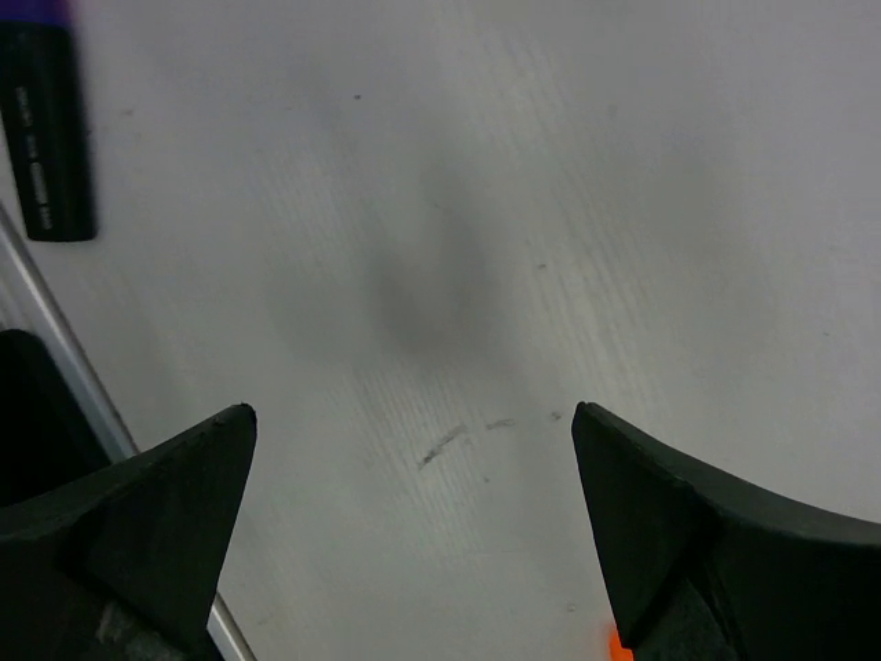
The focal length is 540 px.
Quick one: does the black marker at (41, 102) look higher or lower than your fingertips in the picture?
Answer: higher
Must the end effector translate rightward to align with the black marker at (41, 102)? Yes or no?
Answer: no
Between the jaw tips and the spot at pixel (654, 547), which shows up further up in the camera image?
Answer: the jaw tips
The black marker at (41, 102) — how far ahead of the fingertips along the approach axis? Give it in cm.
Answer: ~10.2 cm
